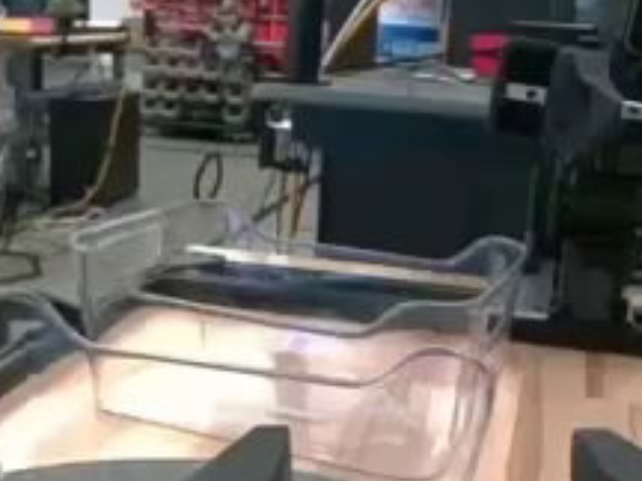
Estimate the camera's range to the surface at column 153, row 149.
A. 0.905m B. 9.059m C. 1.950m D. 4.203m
D. 4.203m
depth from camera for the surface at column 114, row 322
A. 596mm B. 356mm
A. 596mm
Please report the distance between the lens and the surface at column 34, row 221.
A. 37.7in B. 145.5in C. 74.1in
B. 145.5in
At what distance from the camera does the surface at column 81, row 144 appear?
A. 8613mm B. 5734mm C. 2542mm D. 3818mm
D. 3818mm
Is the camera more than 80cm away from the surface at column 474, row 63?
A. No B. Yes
B. Yes
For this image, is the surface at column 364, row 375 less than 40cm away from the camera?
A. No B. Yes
A. No
